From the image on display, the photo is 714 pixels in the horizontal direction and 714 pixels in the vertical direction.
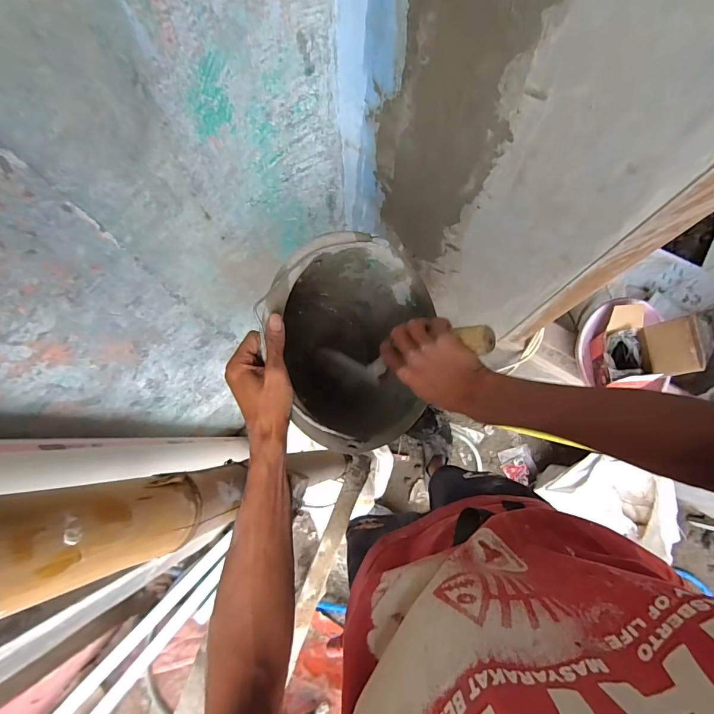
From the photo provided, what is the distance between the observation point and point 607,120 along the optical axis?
38.2 cm

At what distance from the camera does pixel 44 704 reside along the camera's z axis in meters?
0.899

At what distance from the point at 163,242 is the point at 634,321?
0.906 m

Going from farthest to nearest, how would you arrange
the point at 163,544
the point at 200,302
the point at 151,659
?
1. the point at 151,659
2. the point at 200,302
3. the point at 163,544

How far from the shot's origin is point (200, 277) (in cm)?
59.4

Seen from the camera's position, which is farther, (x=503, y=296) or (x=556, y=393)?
(x=503, y=296)

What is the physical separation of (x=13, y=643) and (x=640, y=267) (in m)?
1.576

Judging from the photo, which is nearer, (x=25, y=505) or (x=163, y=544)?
(x=25, y=505)

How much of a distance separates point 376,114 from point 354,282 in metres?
0.243

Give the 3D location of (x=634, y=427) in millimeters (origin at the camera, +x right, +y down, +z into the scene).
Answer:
(232, 59, 316)

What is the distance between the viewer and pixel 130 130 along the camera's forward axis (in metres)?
0.358

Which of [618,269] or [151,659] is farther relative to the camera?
[151,659]

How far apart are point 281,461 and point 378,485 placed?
914 millimetres

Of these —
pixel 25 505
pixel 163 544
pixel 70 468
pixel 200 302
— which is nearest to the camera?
pixel 25 505

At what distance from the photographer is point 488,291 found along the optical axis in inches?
30.47

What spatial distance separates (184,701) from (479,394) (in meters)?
0.407

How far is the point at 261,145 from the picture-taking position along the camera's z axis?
1.647ft

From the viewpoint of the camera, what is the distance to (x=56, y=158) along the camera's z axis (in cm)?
32.7

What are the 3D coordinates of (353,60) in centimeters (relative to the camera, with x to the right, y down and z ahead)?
(-0.5, -38.3, 49.0)

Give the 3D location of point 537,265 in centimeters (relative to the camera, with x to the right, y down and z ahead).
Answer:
(29.9, -15.2, 62.7)

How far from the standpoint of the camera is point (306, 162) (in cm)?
60.2

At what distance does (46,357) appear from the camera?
0.467m

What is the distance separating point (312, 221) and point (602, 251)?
1.627 ft
